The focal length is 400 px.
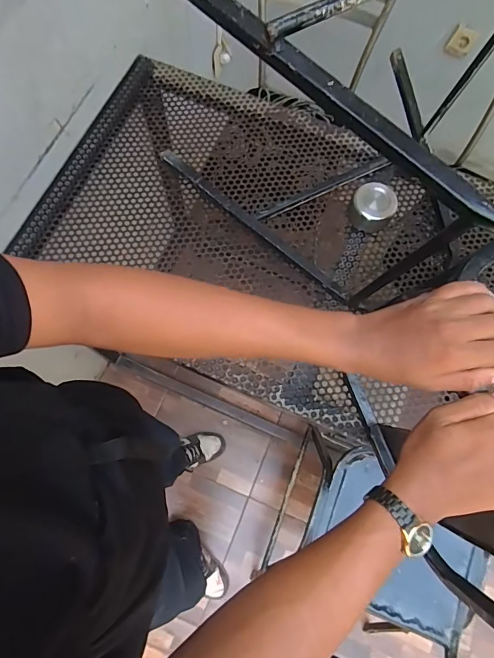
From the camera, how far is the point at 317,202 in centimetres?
80.5

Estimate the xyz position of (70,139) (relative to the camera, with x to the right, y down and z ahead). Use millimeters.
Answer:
(-343, -369, 784)

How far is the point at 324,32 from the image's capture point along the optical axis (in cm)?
109.2

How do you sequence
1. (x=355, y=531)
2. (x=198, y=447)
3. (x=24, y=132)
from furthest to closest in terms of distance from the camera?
1. (x=198, y=447)
2. (x=24, y=132)
3. (x=355, y=531)

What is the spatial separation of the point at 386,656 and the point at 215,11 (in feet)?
5.405

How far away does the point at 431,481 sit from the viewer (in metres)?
0.338

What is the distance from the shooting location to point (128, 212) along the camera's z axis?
2.573 ft

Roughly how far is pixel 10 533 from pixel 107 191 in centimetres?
68.9

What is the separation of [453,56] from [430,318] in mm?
1603

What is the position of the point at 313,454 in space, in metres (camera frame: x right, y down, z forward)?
(0.233, 0.438, 1.406)

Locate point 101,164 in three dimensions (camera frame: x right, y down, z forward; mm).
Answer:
(-291, -329, 806)

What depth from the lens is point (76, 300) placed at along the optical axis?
0.296 meters

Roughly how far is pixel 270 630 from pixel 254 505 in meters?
1.119

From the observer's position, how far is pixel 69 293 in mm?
291

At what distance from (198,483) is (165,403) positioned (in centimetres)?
28.9

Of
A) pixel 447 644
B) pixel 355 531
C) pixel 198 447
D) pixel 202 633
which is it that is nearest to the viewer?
pixel 202 633

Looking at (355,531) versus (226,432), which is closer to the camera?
(355,531)

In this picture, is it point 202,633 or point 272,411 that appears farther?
point 272,411

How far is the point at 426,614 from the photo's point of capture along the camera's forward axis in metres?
0.834

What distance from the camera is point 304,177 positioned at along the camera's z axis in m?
0.829

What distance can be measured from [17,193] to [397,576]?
42.74 inches

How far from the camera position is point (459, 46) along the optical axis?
1427 mm
